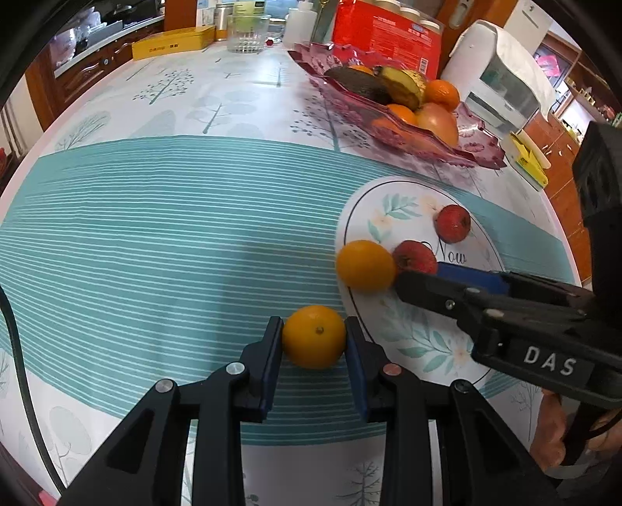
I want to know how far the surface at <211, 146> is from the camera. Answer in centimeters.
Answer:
Around 18.0 cm.
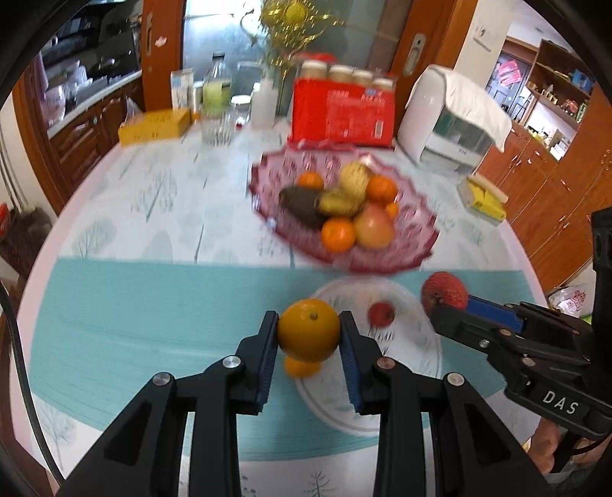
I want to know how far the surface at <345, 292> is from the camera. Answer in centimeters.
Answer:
Around 29.7 cm.
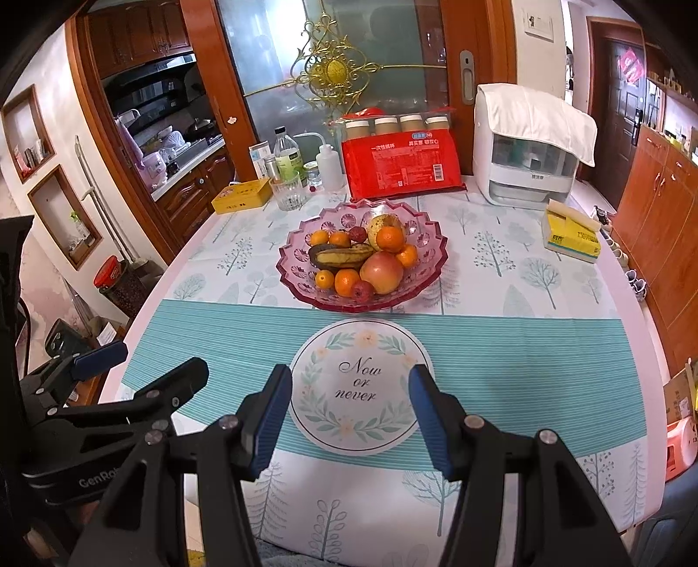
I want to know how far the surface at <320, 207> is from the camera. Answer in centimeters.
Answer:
Around 65.1 cm.
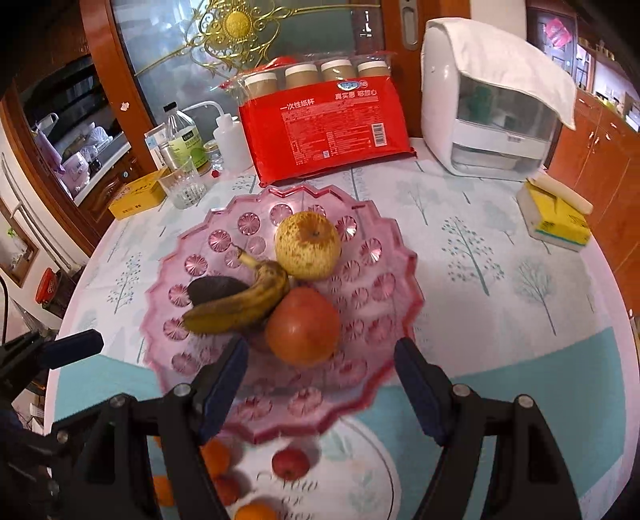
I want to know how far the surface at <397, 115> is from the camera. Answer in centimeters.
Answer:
Around 35.2 cm.
